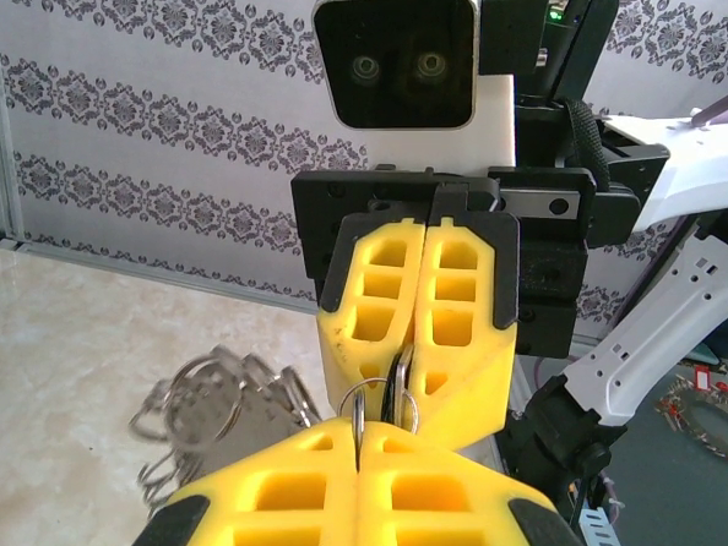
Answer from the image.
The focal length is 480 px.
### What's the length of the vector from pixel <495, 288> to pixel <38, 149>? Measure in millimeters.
759 mm.

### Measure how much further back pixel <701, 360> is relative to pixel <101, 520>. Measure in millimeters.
463 mm.

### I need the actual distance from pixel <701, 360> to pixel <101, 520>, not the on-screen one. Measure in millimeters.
963 mm.

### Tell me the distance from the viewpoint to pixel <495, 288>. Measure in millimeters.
124 mm.

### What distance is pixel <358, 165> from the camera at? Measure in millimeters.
688 mm.

